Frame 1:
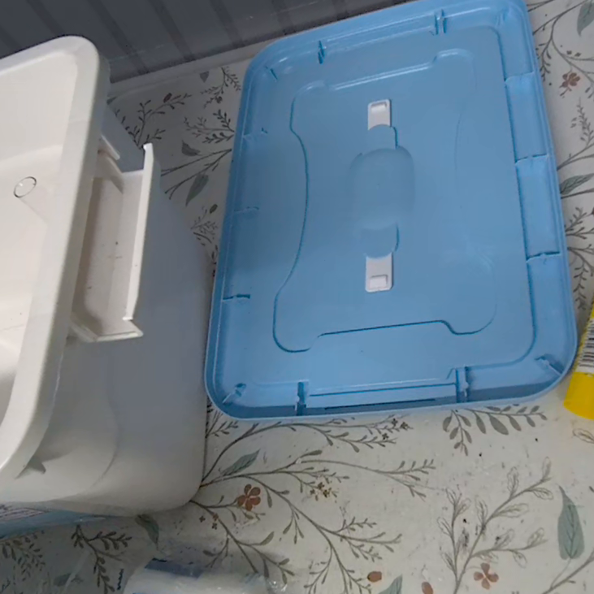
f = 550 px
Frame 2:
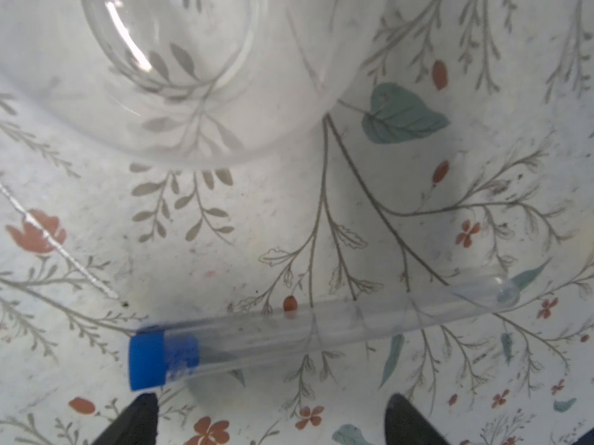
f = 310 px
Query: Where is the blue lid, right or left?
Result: Left
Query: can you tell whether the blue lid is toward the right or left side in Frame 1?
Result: Right
